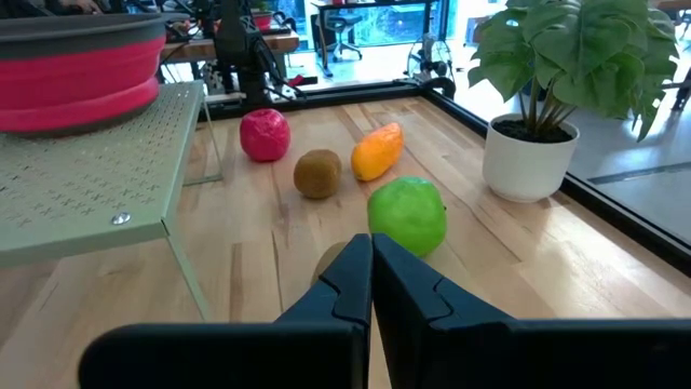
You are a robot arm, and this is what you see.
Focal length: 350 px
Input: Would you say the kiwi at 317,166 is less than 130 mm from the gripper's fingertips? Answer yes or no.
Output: no
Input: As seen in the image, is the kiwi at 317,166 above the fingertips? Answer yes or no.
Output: yes
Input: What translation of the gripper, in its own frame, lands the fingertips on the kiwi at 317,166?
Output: 41 mm to the left, 64 mm down, 309 mm forward
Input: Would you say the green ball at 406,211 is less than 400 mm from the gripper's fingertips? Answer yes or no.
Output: yes
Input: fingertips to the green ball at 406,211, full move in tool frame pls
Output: 45 mm to the right, 69 mm down, 188 mm forward
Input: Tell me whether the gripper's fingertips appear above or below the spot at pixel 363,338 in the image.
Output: above
